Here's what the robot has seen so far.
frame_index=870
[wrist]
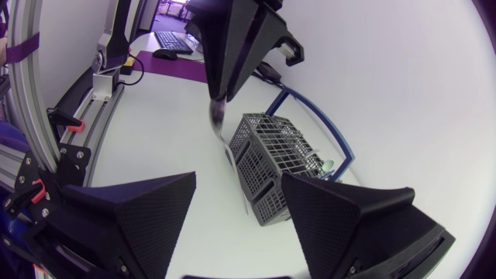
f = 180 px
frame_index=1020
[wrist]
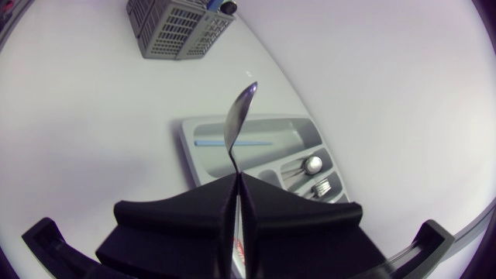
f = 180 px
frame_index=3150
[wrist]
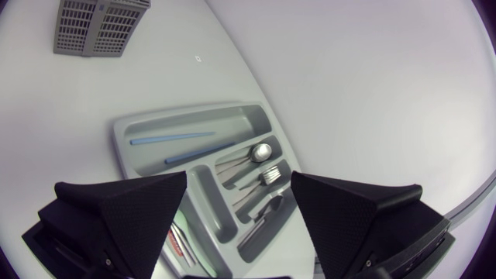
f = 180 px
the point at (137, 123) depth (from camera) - 0.20 m
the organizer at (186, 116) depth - 0.28 m
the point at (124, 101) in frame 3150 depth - 0.23 m
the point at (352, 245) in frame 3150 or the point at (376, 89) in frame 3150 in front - the point at (352, 245) in frame 3150
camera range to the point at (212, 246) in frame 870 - 0.25 m
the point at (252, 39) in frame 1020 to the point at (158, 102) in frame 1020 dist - 0.56 m
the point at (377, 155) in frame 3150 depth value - 0.49 m
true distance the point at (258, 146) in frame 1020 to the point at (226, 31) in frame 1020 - 0.43 m
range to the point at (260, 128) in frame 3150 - 0.45 m
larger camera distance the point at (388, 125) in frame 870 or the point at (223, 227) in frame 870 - the point at (388, 125) in frame 870
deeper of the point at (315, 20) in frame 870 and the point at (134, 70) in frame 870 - the point at (315, 20) in frame 870
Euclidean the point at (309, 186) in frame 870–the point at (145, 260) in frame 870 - 0.08 m
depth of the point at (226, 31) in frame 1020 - 0.54 m
